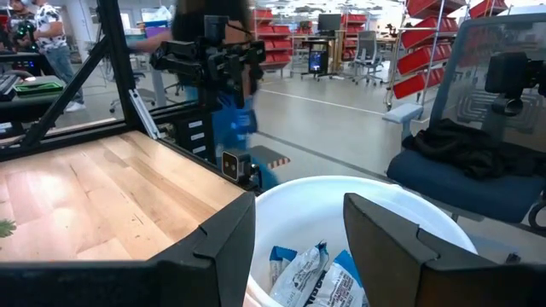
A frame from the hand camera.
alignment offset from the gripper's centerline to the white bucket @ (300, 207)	1 centimeter right, 7 centimeters down
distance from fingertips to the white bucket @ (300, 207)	14 centimeters
